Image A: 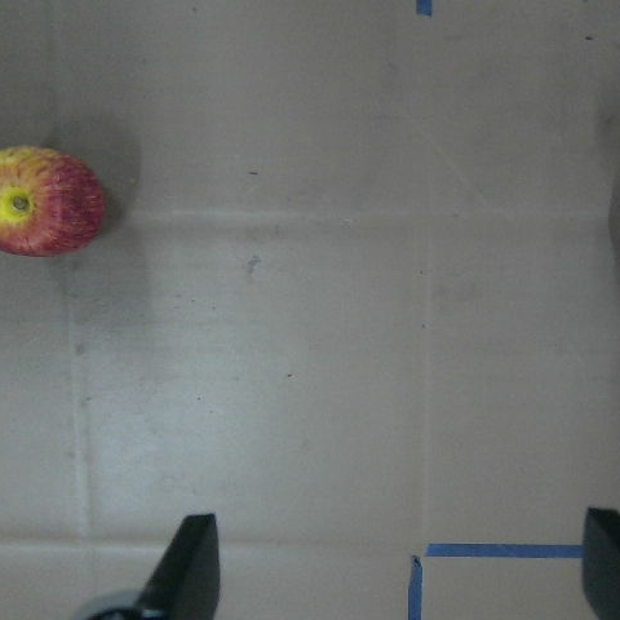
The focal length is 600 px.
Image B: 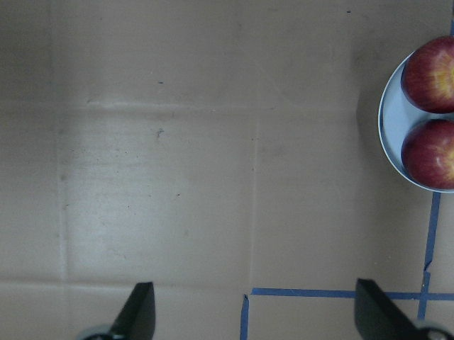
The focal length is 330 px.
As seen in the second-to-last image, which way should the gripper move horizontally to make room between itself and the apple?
right
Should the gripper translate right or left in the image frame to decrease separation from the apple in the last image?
right
